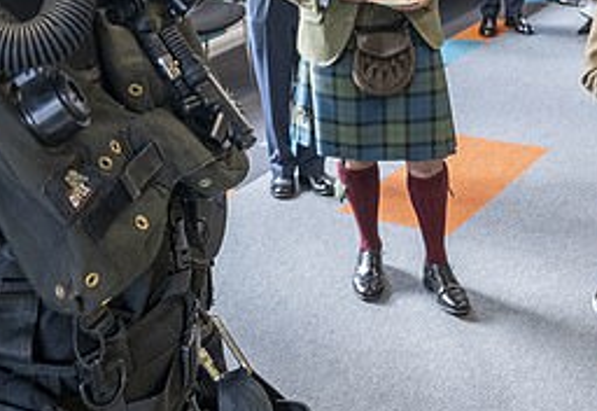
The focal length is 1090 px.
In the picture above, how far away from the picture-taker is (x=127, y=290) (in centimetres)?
122

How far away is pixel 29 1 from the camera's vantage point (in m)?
1.20

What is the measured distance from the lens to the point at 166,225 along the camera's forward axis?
123 cm

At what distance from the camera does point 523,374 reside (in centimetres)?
303

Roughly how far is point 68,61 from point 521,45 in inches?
204

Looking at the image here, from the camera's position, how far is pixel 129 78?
1208 millimetres

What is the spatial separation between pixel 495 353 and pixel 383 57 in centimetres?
91

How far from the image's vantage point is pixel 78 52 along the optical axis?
3.75ft

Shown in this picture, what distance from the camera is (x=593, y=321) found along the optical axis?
10.8ft

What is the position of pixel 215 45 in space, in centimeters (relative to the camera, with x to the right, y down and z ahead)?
(-48, -94, 637)

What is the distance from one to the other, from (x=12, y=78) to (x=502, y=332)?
2.41 m

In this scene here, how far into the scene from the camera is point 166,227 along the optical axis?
1241mm

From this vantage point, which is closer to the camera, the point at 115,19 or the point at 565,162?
the point at 115,19

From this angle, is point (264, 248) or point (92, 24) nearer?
point (92, 24)

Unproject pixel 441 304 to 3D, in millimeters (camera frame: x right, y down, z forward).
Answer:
(443, 304, 3388)

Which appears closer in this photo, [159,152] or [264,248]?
[159,152]

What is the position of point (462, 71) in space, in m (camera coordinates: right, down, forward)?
(0.86, -0.70, 5.67)

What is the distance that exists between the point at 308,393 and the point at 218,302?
633mm

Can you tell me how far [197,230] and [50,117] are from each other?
295mm

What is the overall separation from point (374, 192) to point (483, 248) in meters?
0.57

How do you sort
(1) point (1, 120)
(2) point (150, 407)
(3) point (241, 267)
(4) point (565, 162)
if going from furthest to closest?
1. (4) point (565, 162)
2. (3) point (241, 267)
3. (2) point (150, 407)
4. (1) point (1, 120)

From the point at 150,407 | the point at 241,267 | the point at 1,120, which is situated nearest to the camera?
the point at 1,120

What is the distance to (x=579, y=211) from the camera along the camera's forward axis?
4023mm
